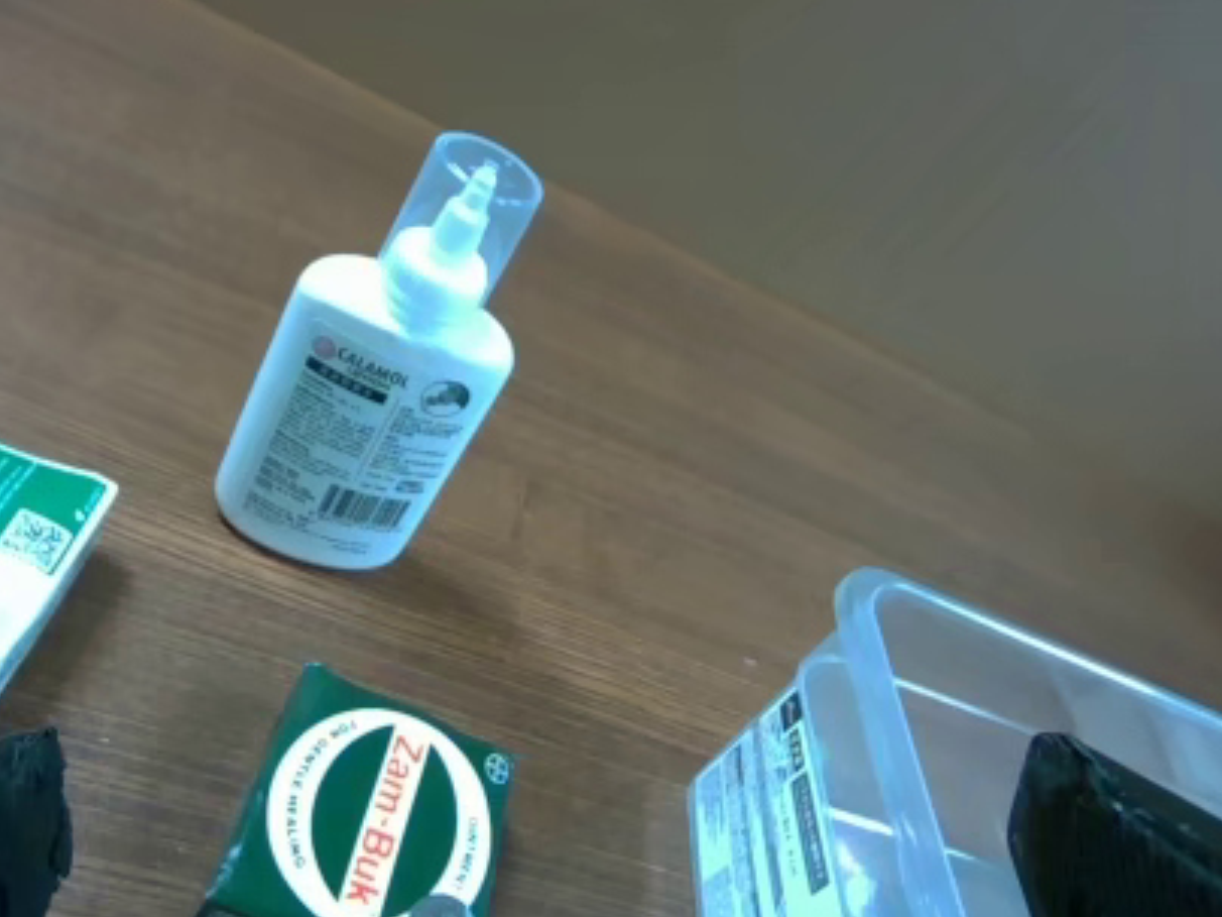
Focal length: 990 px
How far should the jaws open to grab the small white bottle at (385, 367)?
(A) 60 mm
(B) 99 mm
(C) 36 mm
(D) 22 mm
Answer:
(A) 60 mm
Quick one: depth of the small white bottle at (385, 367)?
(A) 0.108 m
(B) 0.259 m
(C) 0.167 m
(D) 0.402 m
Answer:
(B) 0.259 m
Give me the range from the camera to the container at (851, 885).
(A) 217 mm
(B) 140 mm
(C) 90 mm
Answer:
(A) 217 mm
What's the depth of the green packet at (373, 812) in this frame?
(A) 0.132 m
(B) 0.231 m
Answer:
(B) 0.231 m
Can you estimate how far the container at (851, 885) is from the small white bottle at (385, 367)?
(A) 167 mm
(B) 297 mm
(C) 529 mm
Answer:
(A) 167 mm
